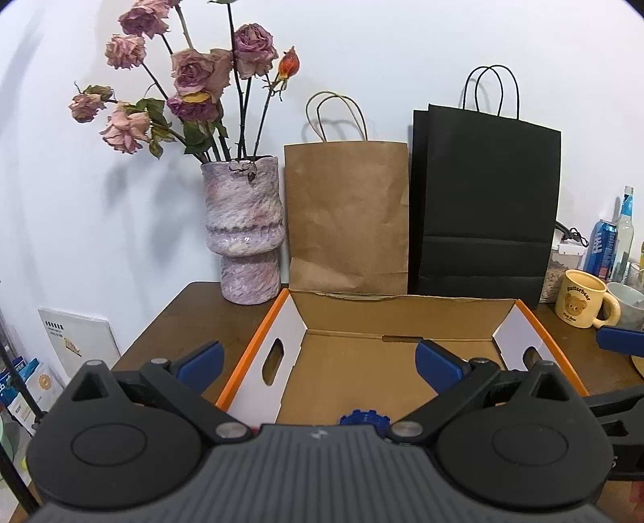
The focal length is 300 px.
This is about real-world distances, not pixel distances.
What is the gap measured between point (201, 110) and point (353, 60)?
0.949 feet

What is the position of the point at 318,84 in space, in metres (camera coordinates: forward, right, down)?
(0.455, -0.003, -0.322)

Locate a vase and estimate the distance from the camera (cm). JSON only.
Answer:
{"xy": [245, 229], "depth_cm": 43.7}

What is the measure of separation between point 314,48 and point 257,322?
18.96 inches

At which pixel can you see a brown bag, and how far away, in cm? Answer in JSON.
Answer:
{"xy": [345, 217], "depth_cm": 47.8}

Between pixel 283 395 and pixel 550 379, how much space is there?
0.923 ft

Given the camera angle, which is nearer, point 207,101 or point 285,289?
point 207,101

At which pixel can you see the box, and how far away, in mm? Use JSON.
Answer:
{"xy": [362, 362], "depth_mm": 360}

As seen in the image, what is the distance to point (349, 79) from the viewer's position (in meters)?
0.447

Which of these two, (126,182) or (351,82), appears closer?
(351,82)

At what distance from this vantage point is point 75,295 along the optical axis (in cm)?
67.8

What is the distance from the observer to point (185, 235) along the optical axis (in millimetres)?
583

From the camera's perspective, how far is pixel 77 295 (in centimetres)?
67.7

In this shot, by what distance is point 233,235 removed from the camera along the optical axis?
43.8 cm

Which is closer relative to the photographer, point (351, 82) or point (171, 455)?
point (171, 455)

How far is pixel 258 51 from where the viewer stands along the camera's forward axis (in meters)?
0.277

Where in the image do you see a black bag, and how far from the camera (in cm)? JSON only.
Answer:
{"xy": [487, 200], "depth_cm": 40.3}

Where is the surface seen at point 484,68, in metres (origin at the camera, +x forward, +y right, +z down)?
(0.407, 0.306, -0.374)

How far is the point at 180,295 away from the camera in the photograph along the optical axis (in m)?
0.532

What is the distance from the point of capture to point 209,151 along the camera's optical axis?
0.422 m

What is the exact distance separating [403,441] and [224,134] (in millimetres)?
409

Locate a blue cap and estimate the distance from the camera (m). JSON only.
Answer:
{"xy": [364, 419], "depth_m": 0.251}
